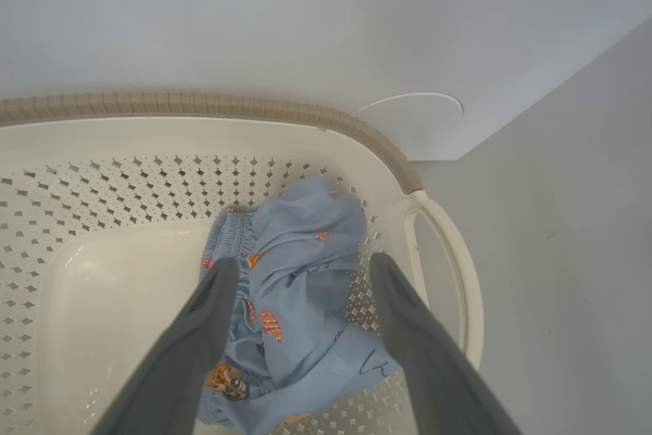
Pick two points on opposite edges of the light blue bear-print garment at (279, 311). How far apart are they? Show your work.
True size ~ 12.1 cm
Endpoints: (256, 210), (303, 413)
Size in pixels = sqrt((303 - 256)**2 + (413 - 210)**2) = 208 px
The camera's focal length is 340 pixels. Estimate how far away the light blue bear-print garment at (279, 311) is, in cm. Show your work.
Depth = focal length * true size / size in pixels = 340 * 12.1 / 208 = 19.8 cm
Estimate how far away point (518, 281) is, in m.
0.34
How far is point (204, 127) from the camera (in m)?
0.19
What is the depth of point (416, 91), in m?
0.22
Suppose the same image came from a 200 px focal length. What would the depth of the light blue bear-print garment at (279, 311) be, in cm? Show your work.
Depth = focal length * true size / size in pixels = 200 * 12.1 / 208 = 11.6 cm
